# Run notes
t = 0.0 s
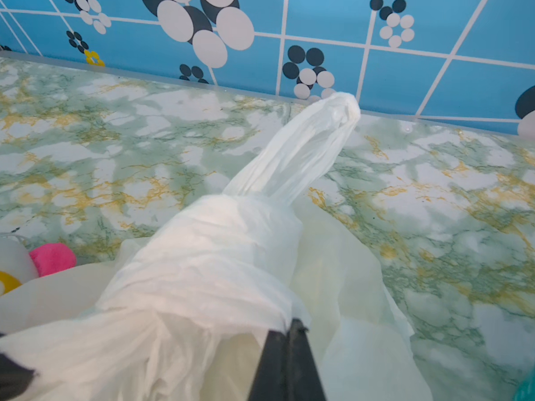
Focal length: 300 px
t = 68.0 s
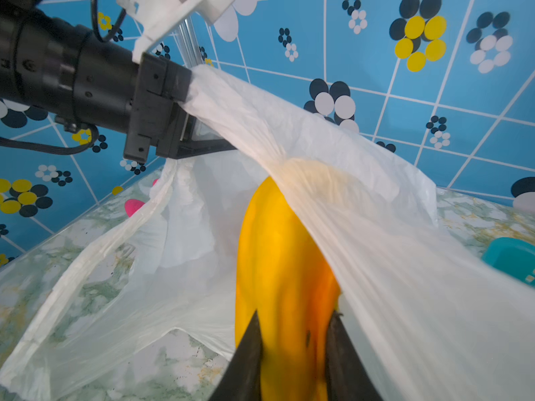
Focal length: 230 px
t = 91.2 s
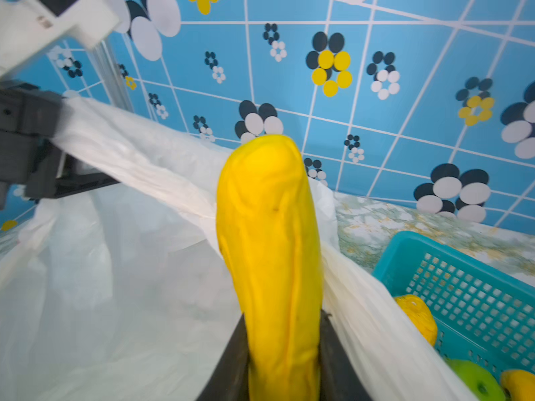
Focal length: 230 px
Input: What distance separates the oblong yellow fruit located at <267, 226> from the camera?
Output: 7.1 centimetres
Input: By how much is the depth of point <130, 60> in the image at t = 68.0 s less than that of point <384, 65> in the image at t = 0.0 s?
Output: 19.2 centimetres
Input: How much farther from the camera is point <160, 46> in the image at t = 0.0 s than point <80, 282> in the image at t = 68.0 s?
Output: 26.9 centimetres
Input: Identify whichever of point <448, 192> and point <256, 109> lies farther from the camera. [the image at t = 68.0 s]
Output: Point <448, 192>
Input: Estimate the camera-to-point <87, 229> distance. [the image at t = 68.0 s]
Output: 55.1 centimetres
